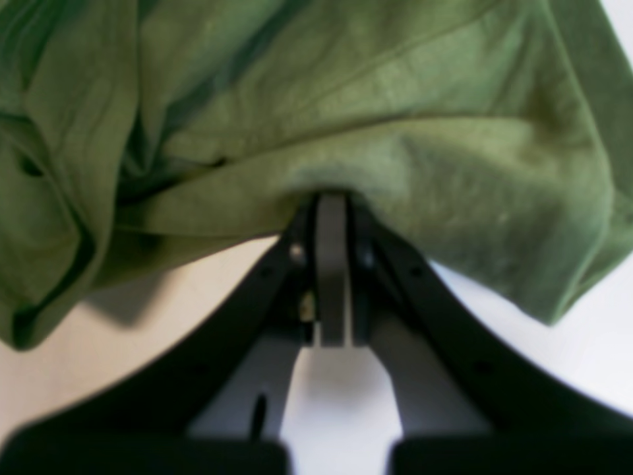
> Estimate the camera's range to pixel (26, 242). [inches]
4.9
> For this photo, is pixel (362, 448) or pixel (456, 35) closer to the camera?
pixel (456, 35)
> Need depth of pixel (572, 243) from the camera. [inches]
4.0
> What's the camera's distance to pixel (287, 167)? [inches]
4.4
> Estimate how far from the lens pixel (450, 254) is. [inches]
4.6
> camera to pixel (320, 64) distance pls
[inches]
4.6
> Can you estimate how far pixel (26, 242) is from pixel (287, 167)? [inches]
3.5
